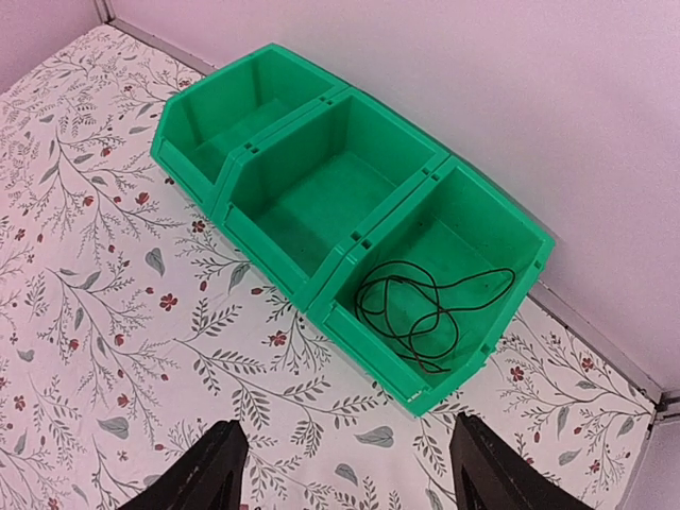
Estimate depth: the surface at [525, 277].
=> 25.7 centimeters
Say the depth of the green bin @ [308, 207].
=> 35.4 centimeters
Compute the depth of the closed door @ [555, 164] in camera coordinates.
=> I'd need a view that shows the closed door, and this one doesn't.
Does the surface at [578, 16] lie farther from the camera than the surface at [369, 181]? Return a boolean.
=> False
